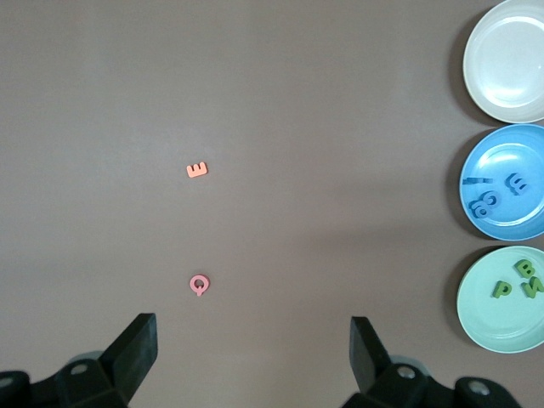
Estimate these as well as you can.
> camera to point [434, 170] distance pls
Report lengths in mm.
573
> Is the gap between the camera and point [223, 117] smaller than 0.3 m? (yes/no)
no
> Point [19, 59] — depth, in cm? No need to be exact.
55
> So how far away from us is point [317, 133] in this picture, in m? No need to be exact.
0.56
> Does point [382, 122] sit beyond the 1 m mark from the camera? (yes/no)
no
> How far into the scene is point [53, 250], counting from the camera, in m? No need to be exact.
0.59
